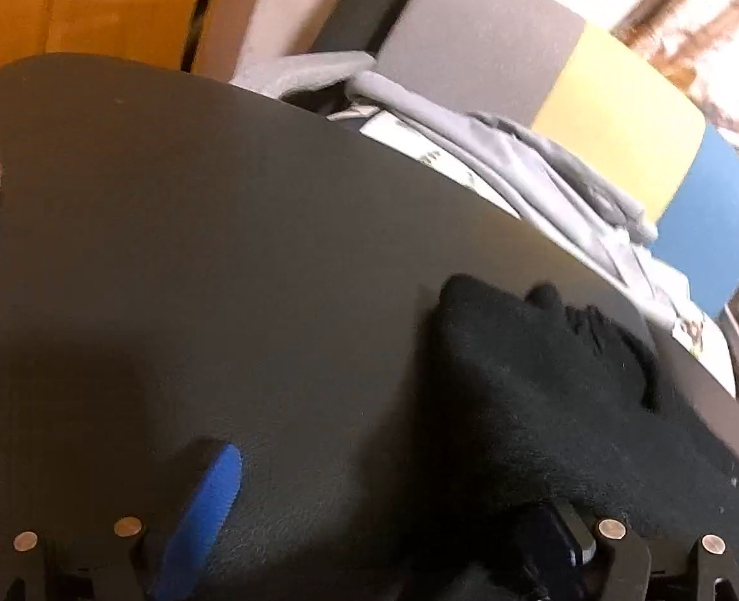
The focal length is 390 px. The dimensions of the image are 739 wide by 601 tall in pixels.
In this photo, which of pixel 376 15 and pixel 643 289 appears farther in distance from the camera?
pixel 376 15

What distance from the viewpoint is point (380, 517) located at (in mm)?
114

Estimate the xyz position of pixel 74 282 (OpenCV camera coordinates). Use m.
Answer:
(-0.124, -0.011, 0.134)

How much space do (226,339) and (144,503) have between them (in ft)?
0.230

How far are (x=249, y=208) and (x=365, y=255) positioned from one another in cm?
7.0

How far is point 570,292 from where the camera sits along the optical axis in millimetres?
294

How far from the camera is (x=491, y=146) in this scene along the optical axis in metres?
0.640

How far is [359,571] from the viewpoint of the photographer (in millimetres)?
98

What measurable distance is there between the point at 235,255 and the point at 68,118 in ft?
0.705

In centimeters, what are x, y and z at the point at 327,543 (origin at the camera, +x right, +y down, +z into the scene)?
(-1.3, 7.2, 10.2)

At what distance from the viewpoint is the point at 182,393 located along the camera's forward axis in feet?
0.402

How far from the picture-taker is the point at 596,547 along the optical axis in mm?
61

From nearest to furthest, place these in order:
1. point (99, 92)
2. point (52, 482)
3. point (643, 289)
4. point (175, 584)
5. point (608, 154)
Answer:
1. point (175, 584)
2. point (52, 482)
3. point (99, 92)
4. point (643, 289)
5. point (608, 154)

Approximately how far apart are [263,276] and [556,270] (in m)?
0.250

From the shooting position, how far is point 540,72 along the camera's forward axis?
692mm

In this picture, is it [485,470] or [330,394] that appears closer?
[485,470]

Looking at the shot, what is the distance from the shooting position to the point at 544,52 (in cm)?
67.2

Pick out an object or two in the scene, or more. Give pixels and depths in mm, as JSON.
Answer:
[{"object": "dark leather-look tabletop", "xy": [191, 274], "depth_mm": 162}]
